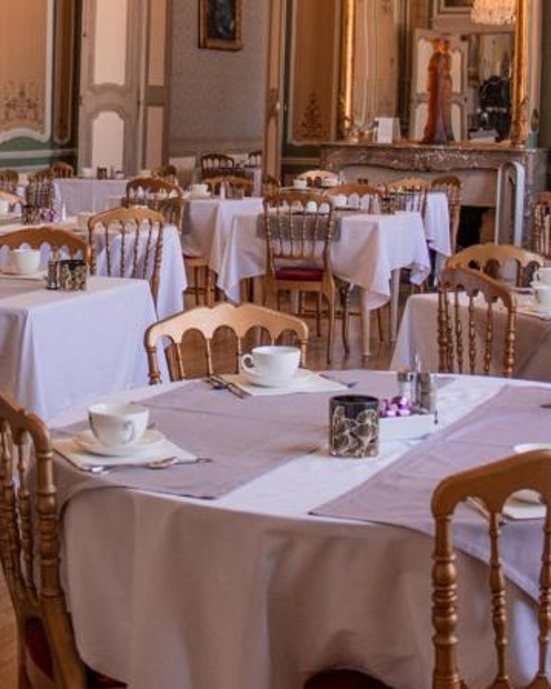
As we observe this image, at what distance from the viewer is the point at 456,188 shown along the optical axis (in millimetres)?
10868

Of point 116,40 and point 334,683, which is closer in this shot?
point 334,683

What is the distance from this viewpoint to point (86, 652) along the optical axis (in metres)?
2.56

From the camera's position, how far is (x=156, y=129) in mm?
12896

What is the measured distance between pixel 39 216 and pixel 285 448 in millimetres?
4634

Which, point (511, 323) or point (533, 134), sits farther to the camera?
point (533, 134)

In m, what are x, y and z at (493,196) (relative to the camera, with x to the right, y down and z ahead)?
(1.68, -1.15, 11.82)

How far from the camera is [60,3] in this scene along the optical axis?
1284 cm

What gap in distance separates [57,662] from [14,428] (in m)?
0.40

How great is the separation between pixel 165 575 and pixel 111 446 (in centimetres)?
32

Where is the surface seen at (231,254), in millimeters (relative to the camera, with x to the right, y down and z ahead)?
(-251, -516, 8684)

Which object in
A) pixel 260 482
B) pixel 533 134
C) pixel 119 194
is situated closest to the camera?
pixel 260 482

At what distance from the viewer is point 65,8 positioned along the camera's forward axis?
12.9m

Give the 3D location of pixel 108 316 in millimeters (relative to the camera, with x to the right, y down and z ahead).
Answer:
(-561, -95, 5084)

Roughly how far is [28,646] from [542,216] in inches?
264

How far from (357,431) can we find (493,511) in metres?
0.61

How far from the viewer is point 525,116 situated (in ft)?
38.7

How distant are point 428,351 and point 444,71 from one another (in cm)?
755

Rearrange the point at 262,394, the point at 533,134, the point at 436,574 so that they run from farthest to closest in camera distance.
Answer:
the point at 533,134 → the point at 262,394 → the point at 436,574

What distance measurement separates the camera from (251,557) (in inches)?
94.0

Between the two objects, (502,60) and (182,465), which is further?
(502,60)

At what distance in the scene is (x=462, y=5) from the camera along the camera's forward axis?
40.3 ft

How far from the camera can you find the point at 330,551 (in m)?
2.37
